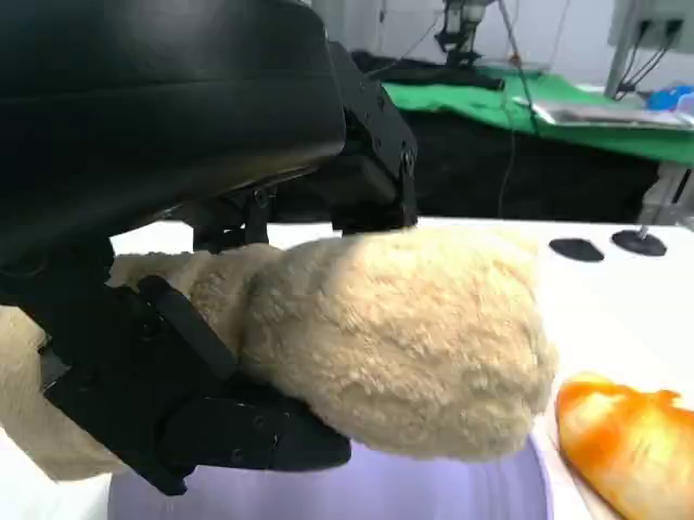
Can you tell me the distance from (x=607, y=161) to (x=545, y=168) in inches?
4.05

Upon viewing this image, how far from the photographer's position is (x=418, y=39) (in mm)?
1765

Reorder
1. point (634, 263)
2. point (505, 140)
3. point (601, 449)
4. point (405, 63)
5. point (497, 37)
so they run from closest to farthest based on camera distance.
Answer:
point (601, 449) < point (634, 263) < point (505, 140) < point (405, 63) < point (497, 37)

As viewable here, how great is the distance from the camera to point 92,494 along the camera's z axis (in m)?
0.197

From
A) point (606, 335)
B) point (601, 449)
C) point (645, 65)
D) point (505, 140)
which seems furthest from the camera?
point (645, 65)

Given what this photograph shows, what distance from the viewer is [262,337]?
9.6cm

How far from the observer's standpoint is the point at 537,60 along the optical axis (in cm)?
168.7

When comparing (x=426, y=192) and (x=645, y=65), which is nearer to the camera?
(x=426, y=192)

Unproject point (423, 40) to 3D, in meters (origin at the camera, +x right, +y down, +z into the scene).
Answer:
(0.293, -0.924, 1.763)

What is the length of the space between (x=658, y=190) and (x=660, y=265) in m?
0.397

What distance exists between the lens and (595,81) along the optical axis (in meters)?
1.712

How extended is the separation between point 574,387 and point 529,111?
63.4 cm

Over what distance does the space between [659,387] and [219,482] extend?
0.276m

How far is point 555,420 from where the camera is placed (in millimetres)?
253

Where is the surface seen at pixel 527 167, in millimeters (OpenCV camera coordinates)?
(306, -166, 746)

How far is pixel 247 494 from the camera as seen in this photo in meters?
0.200

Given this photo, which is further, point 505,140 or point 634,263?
point 505,140

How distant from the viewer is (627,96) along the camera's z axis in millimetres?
1246

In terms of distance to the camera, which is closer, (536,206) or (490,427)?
(490,427)

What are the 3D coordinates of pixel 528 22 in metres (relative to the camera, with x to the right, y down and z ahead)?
(0.678, -0.929, 1.630)

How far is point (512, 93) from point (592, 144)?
29.0 centimetres

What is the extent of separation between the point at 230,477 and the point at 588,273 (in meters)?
0.367

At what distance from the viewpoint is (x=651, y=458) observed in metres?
0.190
